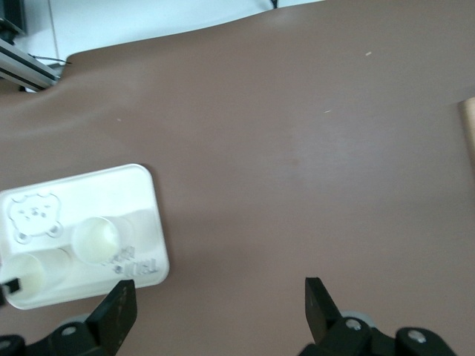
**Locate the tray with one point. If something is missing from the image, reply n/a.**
<142, 185>

